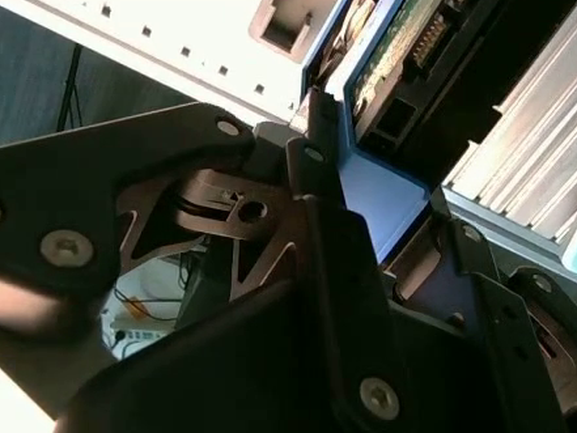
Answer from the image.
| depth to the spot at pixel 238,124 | 11.1 cm |
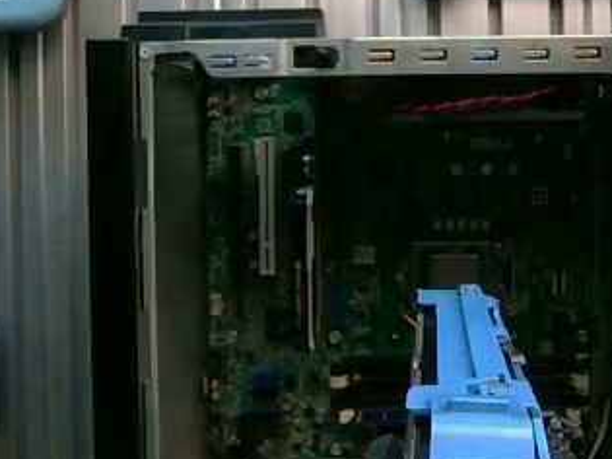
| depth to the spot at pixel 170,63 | 38.3 cm |
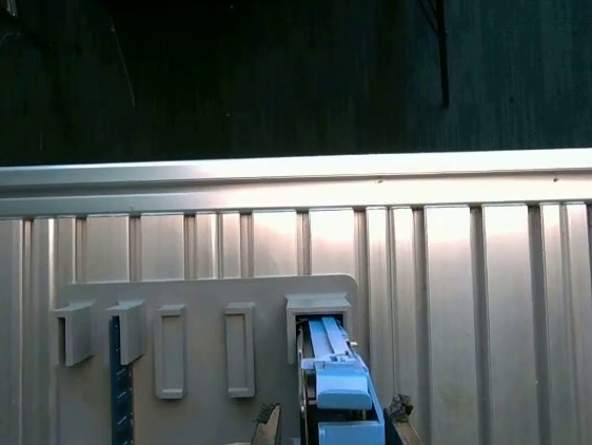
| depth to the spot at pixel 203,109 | 113.0 cm |
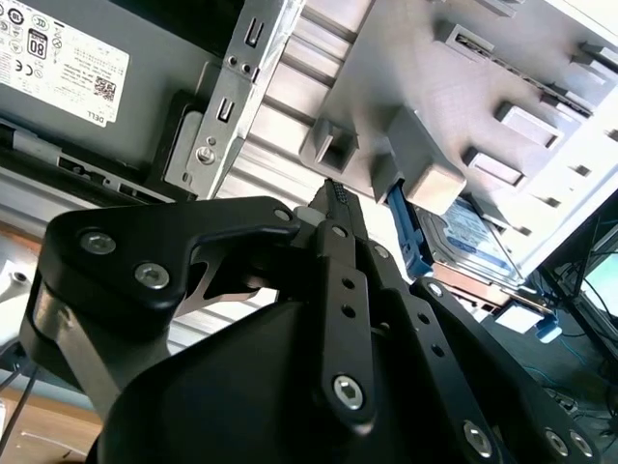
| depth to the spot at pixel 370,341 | 7.8 cm |
